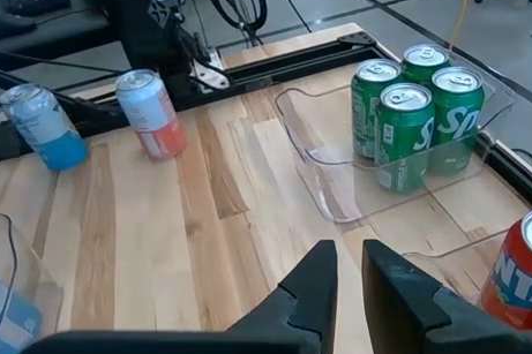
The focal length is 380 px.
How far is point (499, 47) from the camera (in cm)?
257.8
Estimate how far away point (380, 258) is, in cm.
9.0
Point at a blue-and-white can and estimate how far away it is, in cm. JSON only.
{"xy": [32, 108], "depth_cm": 50.6}
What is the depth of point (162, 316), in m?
0.393
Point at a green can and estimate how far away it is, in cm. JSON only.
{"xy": [379, 70], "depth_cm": 45.1}
